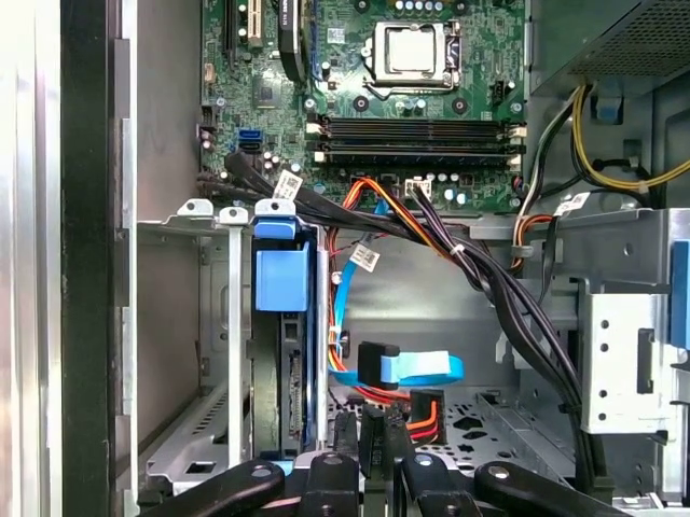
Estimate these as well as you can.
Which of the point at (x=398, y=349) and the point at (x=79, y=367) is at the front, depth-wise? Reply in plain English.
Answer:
Of the point at (x=398, y=349) and the point at (x=79, y=367), the lower depth value goes to the point at (x=79, y=367).
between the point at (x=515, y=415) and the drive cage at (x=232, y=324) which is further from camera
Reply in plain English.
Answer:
Between the point at (x=515, y=415) and the drive cage at (x=232, y=324), the more distant from the lens is the point at (x=515, y=415).
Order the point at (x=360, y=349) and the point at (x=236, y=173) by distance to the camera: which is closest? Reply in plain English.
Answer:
Measured from the camera, the closer of the point at (x=360, y=349) and the point at (x=236, y=173) is the point at (x=360, y=349).
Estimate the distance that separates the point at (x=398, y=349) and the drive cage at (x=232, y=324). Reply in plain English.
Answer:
A string stretched from the point at (x=398, y=349) to the drive cage at (x=232, y=324) would measure 3.0 inches.
